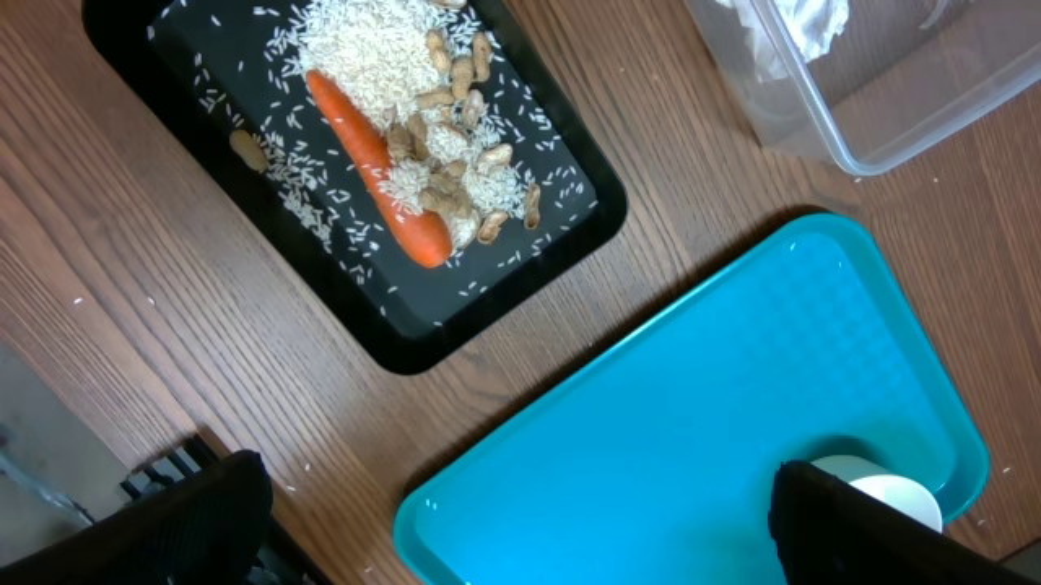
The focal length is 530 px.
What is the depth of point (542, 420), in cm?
39.4
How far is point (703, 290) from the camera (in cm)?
36.8
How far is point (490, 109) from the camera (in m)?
0.331
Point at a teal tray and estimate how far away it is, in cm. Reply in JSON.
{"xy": [783, 371], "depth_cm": 39.9}
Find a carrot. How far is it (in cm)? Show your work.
Location: (420, 233)
Opposite edges: (306, 77), (443, 263)
Size in the image = sqrt((443 - 306)^2 + (263 - 77)^2) = 231 px
True size: about 13.6 cm
Distance from the camera = focal length * true size / size in the image = 530 * 13.6 / 231 = 31.2 cm
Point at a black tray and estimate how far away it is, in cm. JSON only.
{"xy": [413, 309], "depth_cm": 36.3}
